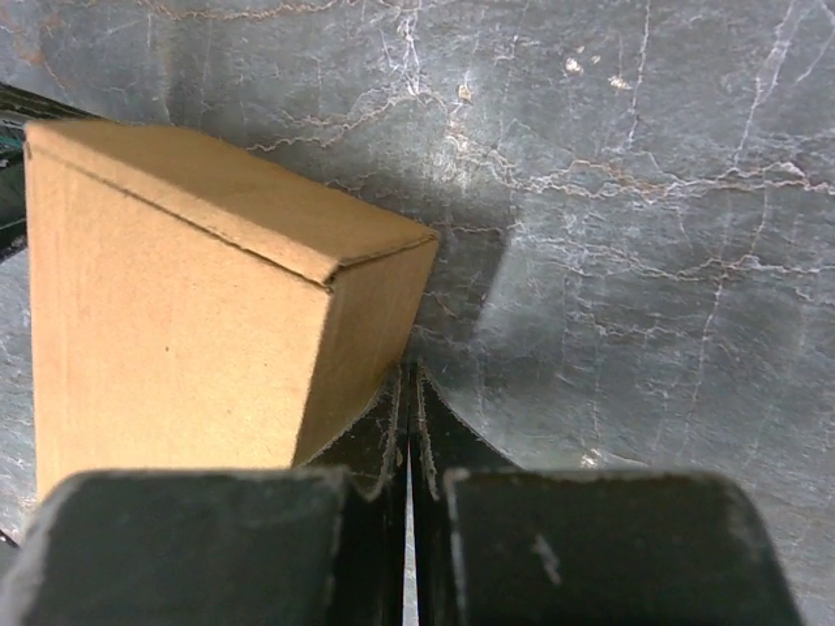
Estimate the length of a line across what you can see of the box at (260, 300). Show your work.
Real size ≈ 10.5 cm
Edges: (33, 309), (420, 295)
Apparent size = sqrt((420 - 33)^2 + (309 - 295)^2) = 387 px
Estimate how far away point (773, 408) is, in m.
0.115
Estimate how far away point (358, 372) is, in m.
0.124
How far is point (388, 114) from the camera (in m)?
0.134
